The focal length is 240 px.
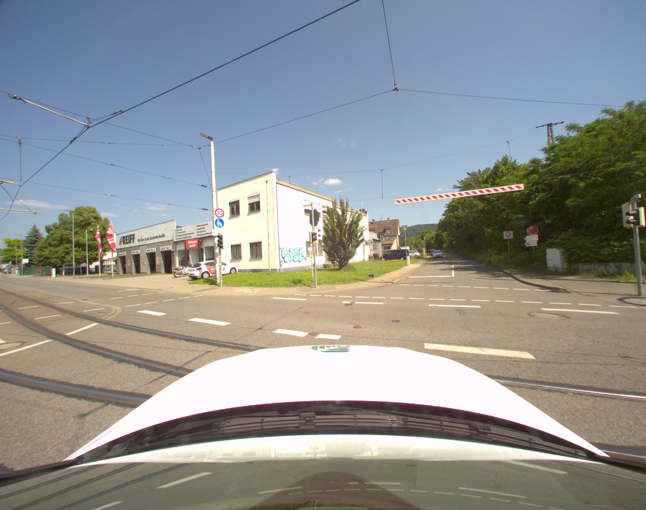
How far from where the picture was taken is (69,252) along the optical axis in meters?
40.7

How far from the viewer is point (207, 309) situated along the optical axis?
26.3 ft

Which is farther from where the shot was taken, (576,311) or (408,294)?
(408,294)

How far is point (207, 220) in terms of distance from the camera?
24077 millimetres

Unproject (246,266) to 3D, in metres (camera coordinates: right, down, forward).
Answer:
(-7.71, 1.23, 22.96)

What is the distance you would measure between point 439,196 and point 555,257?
26.3ft

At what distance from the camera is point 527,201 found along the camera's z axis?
709 inches

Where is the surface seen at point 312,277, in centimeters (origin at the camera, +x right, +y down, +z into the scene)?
(-86, 137, 1419)

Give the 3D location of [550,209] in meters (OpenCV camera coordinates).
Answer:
(14.44, -2.83, 15.62)

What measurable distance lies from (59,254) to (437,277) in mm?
57068

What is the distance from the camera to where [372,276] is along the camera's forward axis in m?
15.5

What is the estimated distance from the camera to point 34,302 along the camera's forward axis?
11523mm

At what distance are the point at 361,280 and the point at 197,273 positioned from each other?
13.0m

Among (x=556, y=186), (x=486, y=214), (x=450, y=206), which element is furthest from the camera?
(x=450, y=206)

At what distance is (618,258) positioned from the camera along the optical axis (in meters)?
11.2

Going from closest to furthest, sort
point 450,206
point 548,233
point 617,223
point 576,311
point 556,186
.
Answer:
point 576,311
point 617,223
point 556,186
point 548,233
point 450,206

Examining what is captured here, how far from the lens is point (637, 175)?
12965mm

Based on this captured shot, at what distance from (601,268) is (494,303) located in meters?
8.78

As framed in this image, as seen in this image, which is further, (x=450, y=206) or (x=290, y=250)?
(x=450, y=206)

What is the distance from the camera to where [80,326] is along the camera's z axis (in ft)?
20.6

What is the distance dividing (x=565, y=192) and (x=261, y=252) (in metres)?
22.7

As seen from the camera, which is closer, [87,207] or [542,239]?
[542,239]

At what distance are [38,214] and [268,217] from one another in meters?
14.1
